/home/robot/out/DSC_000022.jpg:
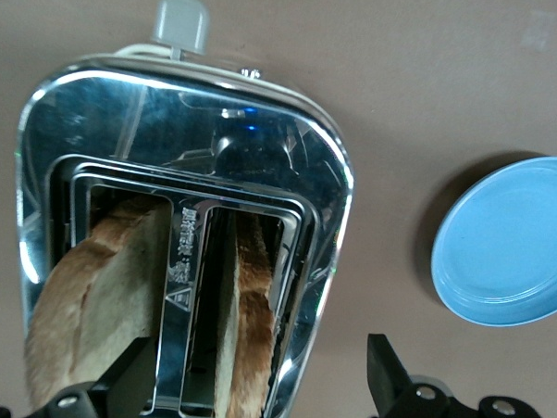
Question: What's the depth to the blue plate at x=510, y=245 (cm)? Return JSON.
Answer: {"result_cm": 38.2}

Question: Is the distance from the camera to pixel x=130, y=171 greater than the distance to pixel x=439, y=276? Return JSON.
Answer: {"result": false}

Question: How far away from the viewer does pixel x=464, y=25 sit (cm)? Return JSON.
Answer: {"result_cm": 30.3}

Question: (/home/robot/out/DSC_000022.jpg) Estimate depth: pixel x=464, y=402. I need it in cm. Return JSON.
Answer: {"result_cm": 48.1}

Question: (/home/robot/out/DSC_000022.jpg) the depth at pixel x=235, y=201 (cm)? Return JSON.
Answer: {"result_cm": 16.1}

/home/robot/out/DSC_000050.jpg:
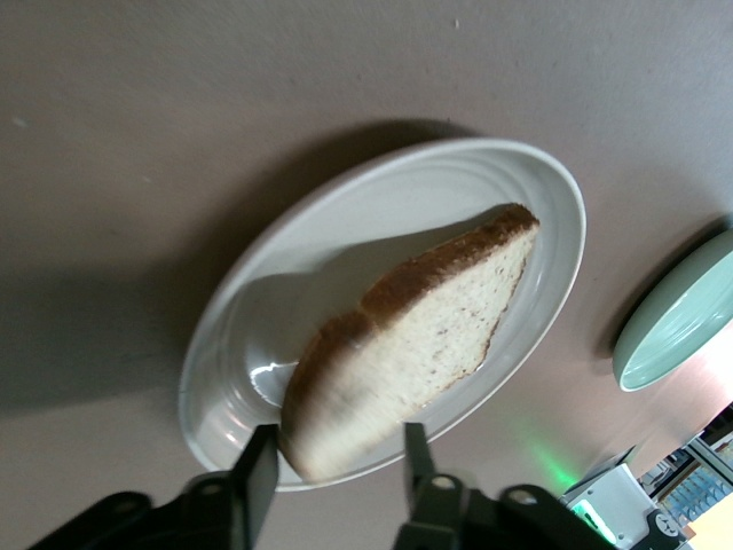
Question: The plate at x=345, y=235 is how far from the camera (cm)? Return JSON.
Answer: {"result_cm": 16.8}

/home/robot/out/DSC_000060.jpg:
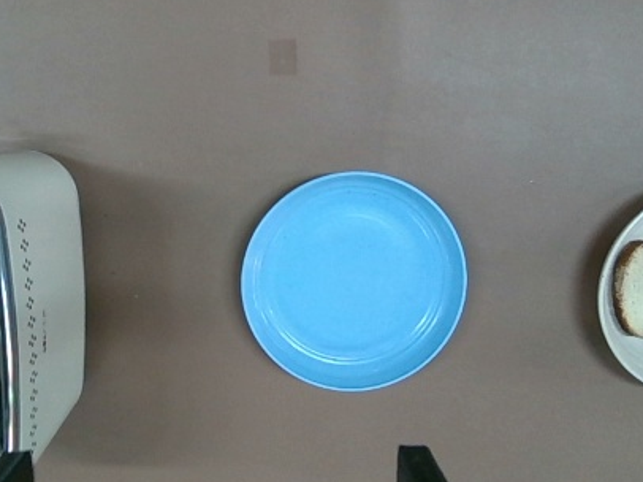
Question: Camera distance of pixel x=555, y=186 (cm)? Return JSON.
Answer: {"result_cm": 57.4}

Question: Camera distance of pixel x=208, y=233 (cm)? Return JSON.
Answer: {"result_cm": 54.6}

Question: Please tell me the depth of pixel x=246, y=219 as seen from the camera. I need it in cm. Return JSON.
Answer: {"result_cm": 54.8}

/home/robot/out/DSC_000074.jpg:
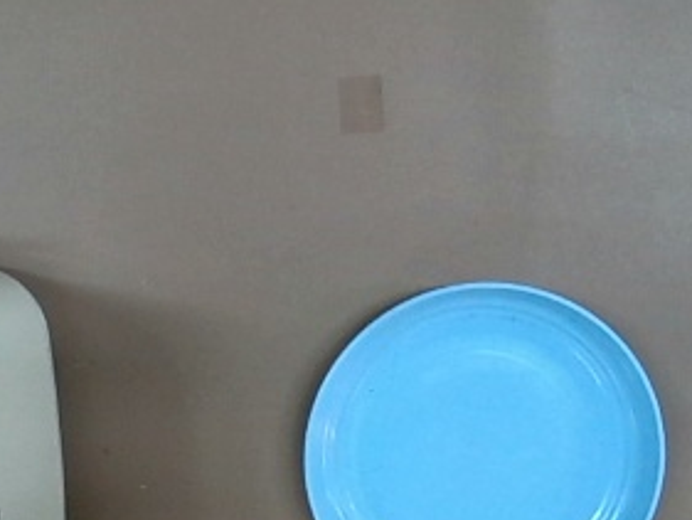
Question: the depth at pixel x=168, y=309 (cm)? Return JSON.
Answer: {"result_cm": 54.2}

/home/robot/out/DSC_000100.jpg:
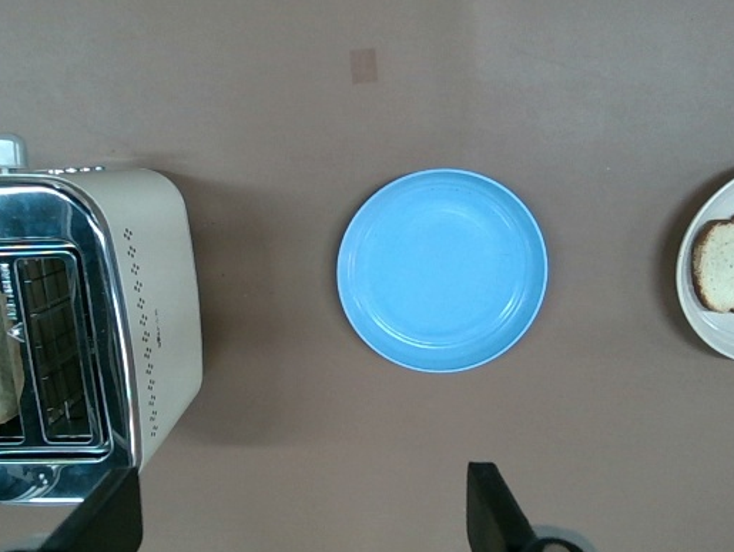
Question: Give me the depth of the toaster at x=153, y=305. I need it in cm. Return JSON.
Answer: {"result_cm": 42.5}

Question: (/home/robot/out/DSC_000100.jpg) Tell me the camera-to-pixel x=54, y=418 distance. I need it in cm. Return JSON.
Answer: {"result_cm": 40.4}

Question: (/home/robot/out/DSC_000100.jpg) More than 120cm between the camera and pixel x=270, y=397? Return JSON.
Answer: {"result": false}

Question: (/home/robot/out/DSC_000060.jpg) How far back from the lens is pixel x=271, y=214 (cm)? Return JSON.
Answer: {"result_cm": 52.9}

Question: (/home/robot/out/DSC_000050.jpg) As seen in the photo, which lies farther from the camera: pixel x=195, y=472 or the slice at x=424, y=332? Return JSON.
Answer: {"result": "pixel x=195, y=472"}

